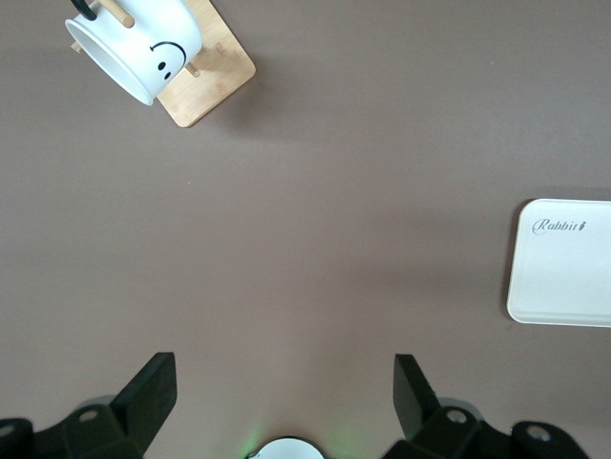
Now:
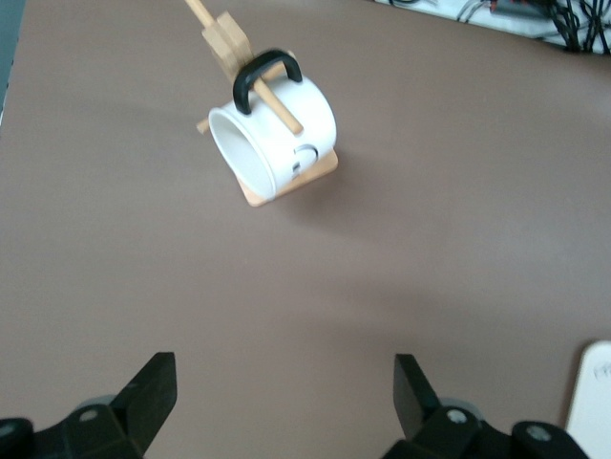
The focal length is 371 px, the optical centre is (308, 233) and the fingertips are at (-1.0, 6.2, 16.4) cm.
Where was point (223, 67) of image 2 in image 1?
out of view
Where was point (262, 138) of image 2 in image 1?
[111, 41]
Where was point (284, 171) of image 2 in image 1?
[150, 73]
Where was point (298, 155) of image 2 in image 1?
[157, 52]
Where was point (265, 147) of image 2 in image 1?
[118, 50]
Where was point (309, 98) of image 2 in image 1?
out of view
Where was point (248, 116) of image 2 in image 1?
[94, 21]
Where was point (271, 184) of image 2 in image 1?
[142, 90]
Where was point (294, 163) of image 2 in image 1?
[159, 63]
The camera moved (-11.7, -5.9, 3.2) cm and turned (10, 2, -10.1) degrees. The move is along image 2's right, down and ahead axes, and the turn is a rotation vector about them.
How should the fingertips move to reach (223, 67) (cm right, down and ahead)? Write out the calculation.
Same point in image 1: out of view, so can't triangulate
Depth by eye ≈ 29.6 cm
Right of the camera = (x − centre x) × depth / focal length = (223 − 308) × 29.6 / 371 = -6.8 cm
Down from the camera = (y − centre y) × depth / focal length = (67 − 233) × 29.6 / 371 = -13.2 cm
Offset = (right, down, depth) − fingertips = (-6.8, -13.2, 29.6) − (-1.0, 6.2, 16.4) = (-5.8, -19.4, 13.2) cm
Is that point where the fingertips would close? no
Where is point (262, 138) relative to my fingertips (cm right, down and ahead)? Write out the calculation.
Same point in image 1: (111, 41)
Lens distortion: small
Corrected for the turn = (111, 41) rotated by (-10, -2, 10.1) degrees = (140, 85)
Shift in x = 140 − 262 = -122 px
Pixels from centre = 140 − 308 = -168 px
Depth = (focal length × move right − pixels from centre × move ahead) / shift = (371 × (-11.7) − (-168) × 3.2) / (-122) = (-4340.7 − (-537.6)) / (-122) = -3803.1 / (-122) = 31.2 cm
Right of the camera = (x − centre x) × depth / focal length = (262 − 308) × 31.2 / 371 = -3.9 cm
Down from the camera = (y − centre y) × depth / focal length = (138 − 233) × 31.2 / 371 = -8.0 cm
Offset = (right, down, depth) − fingertips = (-3.9, -8.0, 31.2) − (-1.0, 6.2, 16.4) = (-2.9, -14.2, 14.8) cm
Is that point where the fingertips would close? no
